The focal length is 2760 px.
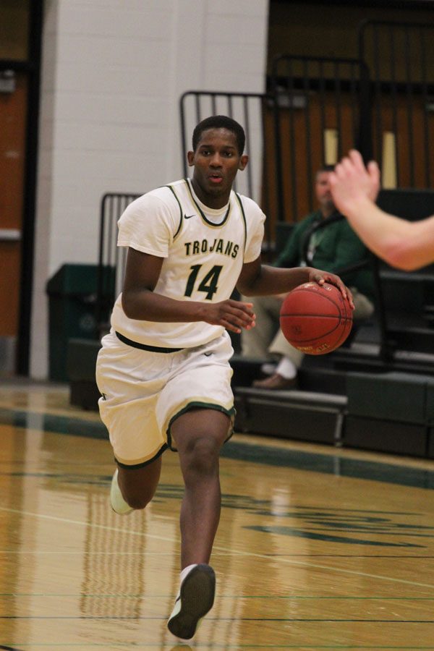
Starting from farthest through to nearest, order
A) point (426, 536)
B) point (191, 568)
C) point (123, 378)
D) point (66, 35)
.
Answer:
point (66, 35) → point (426, 536) → point (123, 378) → point (191, 568)

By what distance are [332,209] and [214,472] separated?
38.0 ft

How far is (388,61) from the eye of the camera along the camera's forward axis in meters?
26.8

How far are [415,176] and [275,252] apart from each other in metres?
5.57

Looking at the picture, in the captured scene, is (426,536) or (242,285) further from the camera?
(426,536)

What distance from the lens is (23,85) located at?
25672 millimetres

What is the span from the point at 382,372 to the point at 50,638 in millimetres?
11689

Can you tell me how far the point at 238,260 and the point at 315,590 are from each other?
1.09 m

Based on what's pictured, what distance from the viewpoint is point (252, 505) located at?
12656 mm

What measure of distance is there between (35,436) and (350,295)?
8.44m

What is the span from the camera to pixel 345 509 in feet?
41.7

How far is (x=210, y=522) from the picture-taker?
770cm

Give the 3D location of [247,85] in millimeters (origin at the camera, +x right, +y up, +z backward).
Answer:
(276, 2203, -25359)

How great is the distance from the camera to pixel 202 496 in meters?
7.77

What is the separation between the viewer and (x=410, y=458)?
17109 millimetres

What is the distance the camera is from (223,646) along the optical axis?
23.8 feet

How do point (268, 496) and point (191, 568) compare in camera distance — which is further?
point (268, 496)

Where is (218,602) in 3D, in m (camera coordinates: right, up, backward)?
(0.00, -0.84, -8.36)

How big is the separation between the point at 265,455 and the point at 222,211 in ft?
26.8

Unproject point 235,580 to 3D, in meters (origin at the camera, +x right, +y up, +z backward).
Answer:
(0.06, -0.84, -9.06)

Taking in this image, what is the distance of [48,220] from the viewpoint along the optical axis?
2533 cm

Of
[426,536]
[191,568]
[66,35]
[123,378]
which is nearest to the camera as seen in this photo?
[191,568]

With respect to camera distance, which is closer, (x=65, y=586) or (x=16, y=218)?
(x=65, y=586)
